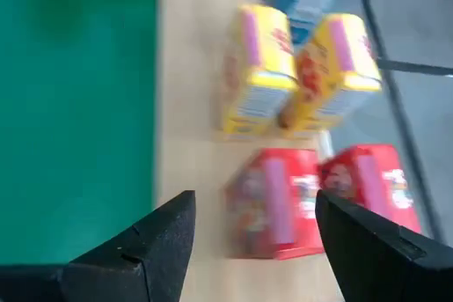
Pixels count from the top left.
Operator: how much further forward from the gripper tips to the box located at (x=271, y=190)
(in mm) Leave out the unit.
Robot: 66
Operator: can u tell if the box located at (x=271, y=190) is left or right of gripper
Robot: right
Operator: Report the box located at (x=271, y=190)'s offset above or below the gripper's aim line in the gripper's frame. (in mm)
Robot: down: 29
